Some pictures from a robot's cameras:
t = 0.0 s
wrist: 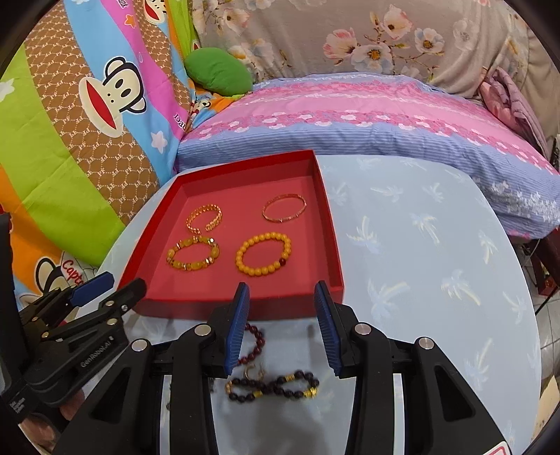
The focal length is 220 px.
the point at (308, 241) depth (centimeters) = 25
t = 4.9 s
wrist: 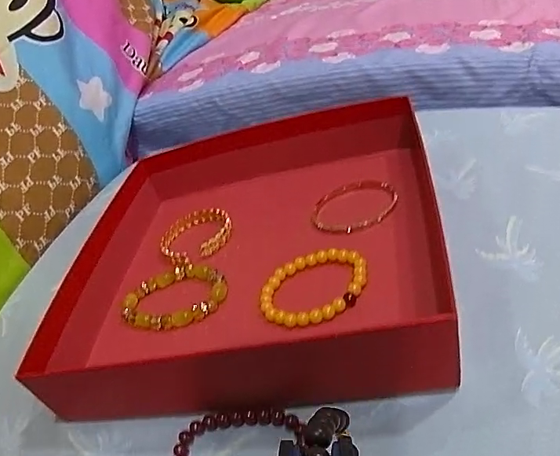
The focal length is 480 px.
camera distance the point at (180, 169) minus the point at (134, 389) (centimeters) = 20
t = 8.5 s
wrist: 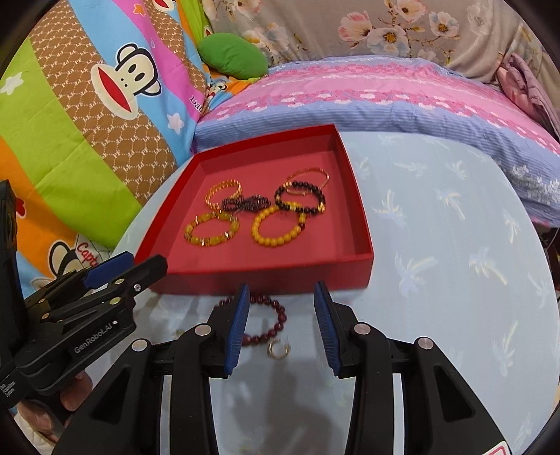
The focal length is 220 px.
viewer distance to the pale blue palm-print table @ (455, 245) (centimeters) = 17
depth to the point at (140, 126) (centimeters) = 35
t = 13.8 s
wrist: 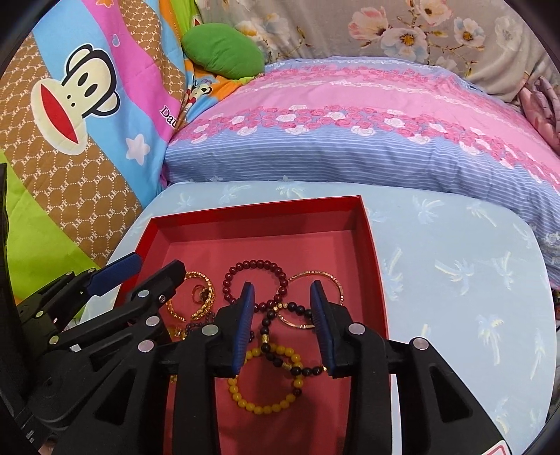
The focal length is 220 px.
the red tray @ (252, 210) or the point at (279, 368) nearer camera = point at (279, 368)
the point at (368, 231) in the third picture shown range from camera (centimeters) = 15
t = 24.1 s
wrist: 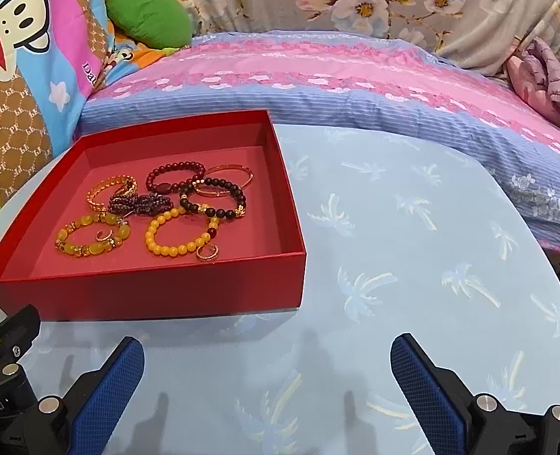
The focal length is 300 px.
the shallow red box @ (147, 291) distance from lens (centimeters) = 16
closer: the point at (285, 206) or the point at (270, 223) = point at (285, 206)
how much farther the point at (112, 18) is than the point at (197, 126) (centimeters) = 30
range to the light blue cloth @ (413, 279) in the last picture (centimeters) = 21
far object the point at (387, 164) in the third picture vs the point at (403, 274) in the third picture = point at (387, 164) in the third picture
